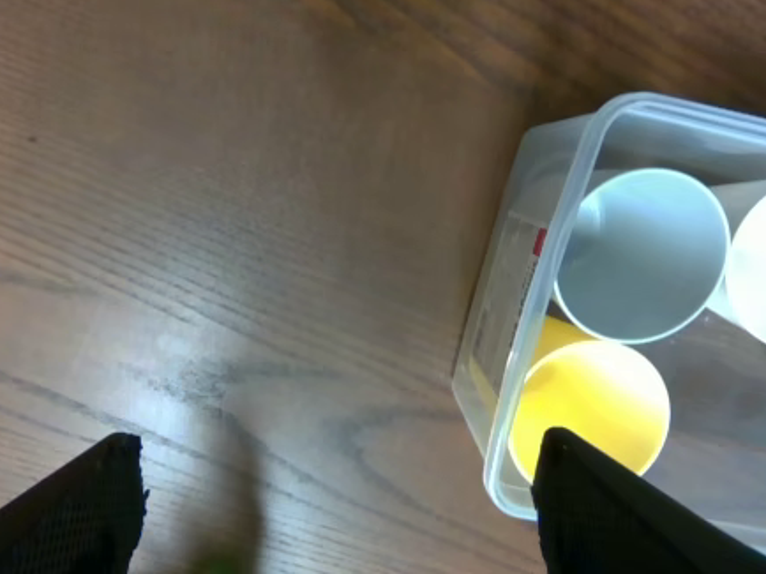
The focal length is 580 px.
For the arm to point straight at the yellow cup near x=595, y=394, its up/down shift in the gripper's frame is 4.4 inches down.
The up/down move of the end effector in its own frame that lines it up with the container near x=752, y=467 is 8.5 inches down.
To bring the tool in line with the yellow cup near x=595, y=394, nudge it right.
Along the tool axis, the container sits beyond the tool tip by 8.0 inches.
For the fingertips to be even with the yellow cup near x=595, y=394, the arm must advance 6.0 inches.
